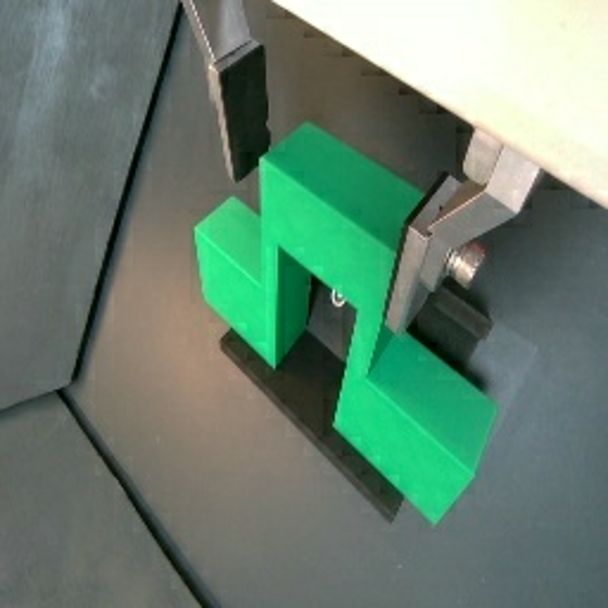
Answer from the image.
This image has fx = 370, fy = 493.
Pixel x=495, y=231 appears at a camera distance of 0.190 meters.
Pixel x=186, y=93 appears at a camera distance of 0.279 meters.
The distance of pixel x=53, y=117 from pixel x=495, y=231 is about 0.307 meters.
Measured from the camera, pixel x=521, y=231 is 0.185 meters away.
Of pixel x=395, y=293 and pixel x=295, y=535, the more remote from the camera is pixel x=295, y=535.
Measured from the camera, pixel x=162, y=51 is 0.278 meters away.
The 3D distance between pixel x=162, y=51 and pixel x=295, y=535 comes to 0.279 meters.
